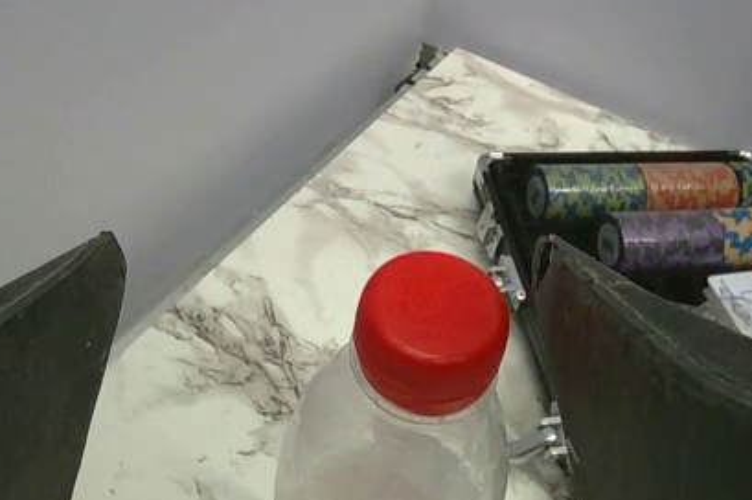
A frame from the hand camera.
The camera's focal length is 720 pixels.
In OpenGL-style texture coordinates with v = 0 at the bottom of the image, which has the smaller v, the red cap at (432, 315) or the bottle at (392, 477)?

the bottle

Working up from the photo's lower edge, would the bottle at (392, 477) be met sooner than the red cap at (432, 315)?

yes

